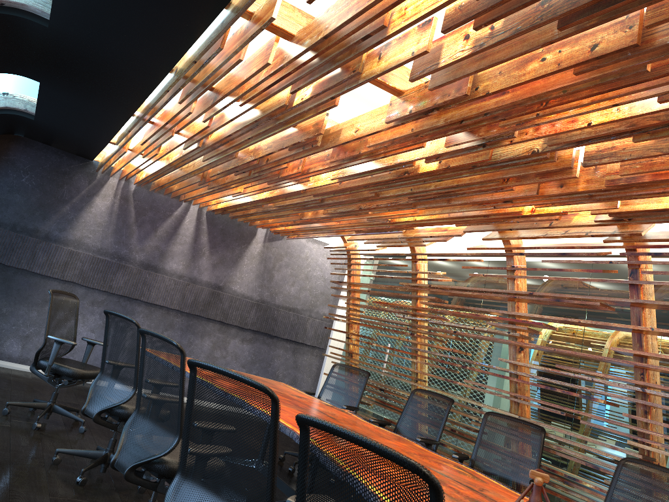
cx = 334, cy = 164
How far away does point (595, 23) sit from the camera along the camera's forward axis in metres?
2.33

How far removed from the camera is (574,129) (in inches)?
128

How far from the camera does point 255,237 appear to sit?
9.81 m

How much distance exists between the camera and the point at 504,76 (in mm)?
3055

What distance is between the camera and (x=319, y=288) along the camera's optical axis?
10269mm

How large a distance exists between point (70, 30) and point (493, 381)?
6.09m

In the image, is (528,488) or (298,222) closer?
(528,488)

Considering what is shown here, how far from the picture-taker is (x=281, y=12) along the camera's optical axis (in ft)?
11.2

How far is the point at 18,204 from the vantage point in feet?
26.8

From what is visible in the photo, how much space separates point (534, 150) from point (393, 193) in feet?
6.54

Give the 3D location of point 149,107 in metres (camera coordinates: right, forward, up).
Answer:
(-1.59, 4.93, 0.49)

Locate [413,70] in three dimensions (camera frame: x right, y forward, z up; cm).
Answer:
(44, 321, 53)

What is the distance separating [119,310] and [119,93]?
4.64 meters

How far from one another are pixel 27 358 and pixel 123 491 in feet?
14.8

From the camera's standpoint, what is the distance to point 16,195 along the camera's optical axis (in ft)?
26.8

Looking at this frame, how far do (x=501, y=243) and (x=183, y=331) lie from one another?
5.05 meters

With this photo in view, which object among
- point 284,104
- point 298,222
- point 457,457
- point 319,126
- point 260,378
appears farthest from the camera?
point 298,222

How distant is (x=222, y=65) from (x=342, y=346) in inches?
302

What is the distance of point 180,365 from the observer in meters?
3.38

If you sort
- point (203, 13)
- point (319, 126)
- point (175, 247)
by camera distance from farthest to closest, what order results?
point (175, 247), point (319, 126), point (203, 13)

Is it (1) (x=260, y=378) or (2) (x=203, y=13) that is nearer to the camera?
(2) (x=203, y=13)

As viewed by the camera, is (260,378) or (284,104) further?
(260,378)

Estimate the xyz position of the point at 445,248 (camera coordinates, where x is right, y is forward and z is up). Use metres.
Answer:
(1.69, 8.67, -1.27)
